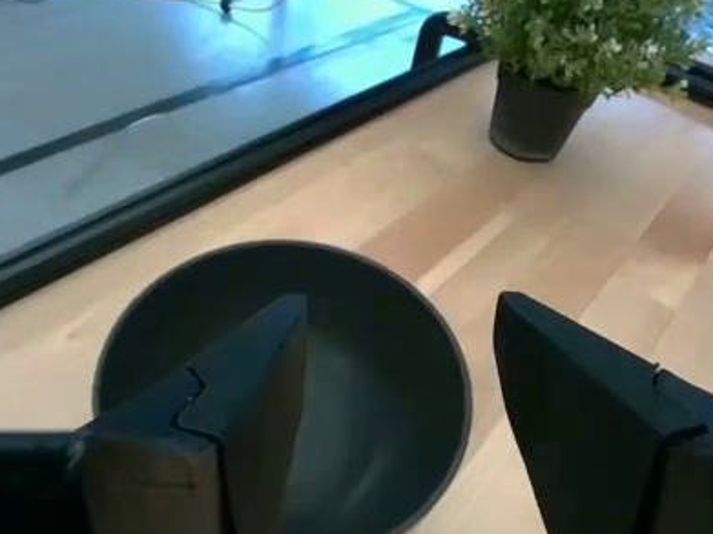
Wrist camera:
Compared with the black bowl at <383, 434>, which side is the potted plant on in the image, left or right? right
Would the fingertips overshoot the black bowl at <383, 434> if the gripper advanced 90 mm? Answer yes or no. No
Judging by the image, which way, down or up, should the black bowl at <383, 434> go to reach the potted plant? up
